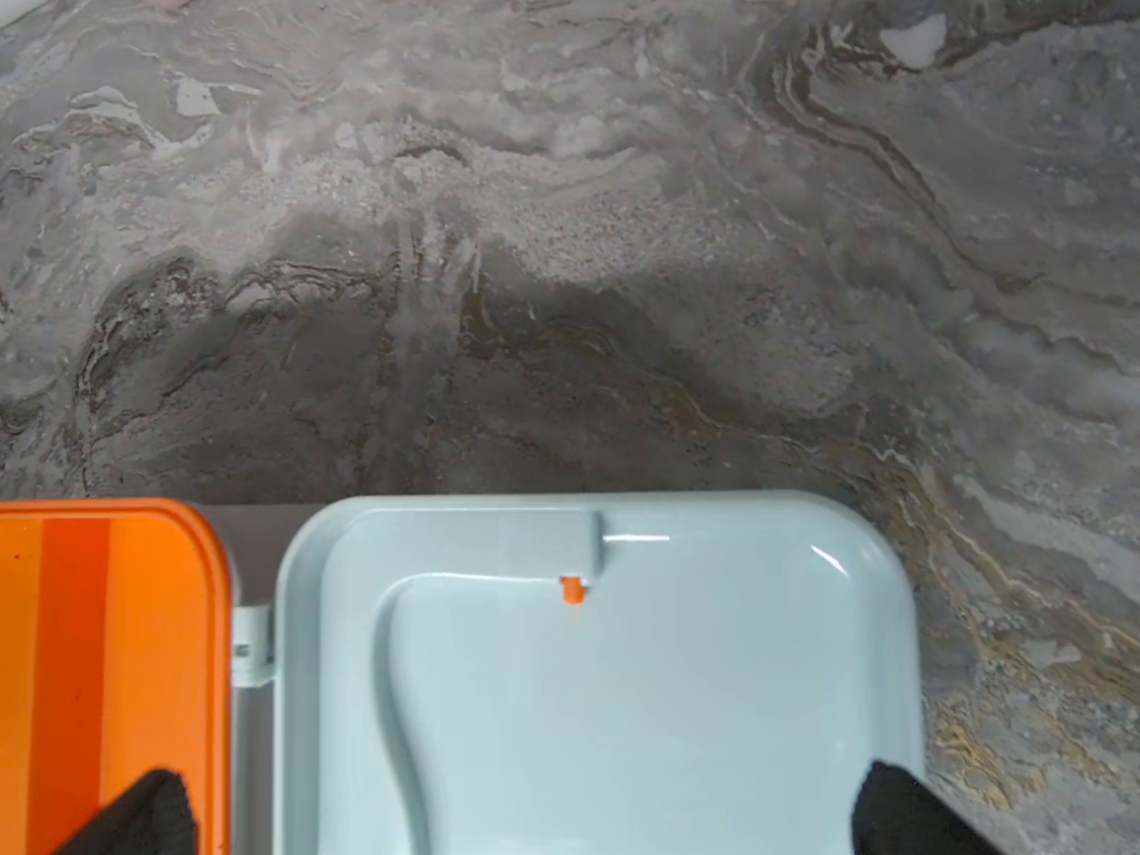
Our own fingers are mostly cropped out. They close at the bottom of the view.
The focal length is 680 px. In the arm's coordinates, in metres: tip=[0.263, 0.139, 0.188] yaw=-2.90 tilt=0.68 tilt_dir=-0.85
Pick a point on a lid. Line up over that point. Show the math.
Lid: at (594, 696)
Going straight down, the gripper lands at: (660, 671)
Error right in the image ≈ -0.018 m
Error up in the image ≈ -0.008 m
Image right, in the arm's axes = (cos(yaw), sin(yaw)) = (cos(-2.90), sin(-2.90)) = (-0.971, -0.239)
Image up, in the arm's axes = (-sin(yaw), cos(yaw)) = (0.239, -0.971)
Move = error right × image right + error up × image up = -0.018 × (-0.971, -0.239) + (-0.008) × (0.239, -0.971) = (0.016, 0.012) m
Target = tip + move = (0.263, 0.139) + (0.016, 0.012) = (0.279, 0.151) m
Length of the move = √(0.016² + 0.012²) = 0.02000 m
Already lined up (within 0.02 m)? 0.02000 ≥ 0.02, so no
